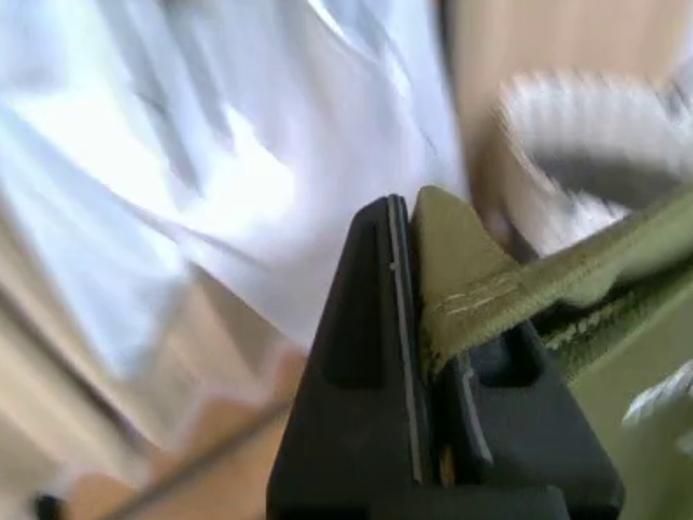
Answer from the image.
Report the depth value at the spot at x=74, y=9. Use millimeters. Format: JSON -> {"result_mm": 463}
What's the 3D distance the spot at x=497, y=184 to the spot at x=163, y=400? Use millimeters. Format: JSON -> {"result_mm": 711}
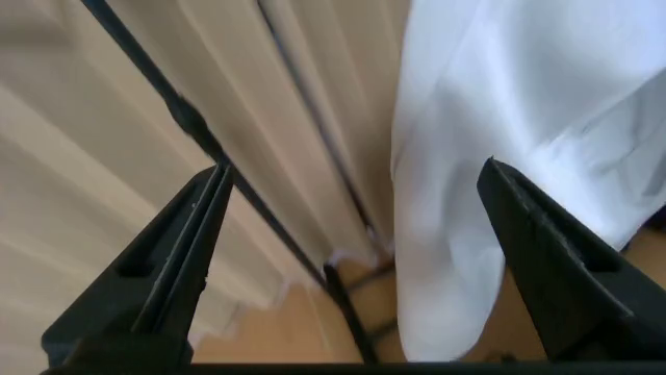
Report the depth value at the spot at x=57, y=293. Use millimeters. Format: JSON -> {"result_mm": 798}
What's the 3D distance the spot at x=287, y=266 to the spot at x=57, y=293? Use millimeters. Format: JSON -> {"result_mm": 590}
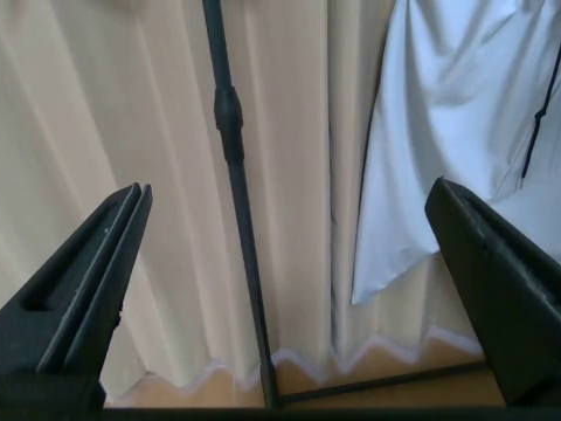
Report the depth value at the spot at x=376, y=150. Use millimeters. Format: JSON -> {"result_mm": 720}
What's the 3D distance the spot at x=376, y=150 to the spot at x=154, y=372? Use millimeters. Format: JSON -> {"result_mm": 870}
